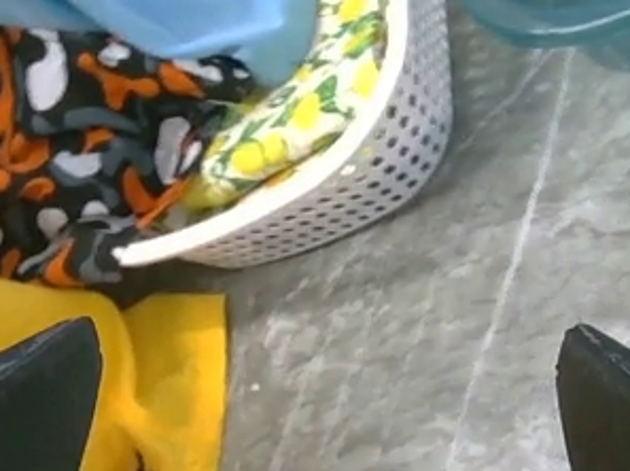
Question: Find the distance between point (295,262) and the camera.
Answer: about 0.497 meters

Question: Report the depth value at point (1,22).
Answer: about 0.472 meters

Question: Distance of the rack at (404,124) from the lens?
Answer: about 0.404 meters

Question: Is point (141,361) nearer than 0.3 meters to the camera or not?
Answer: no

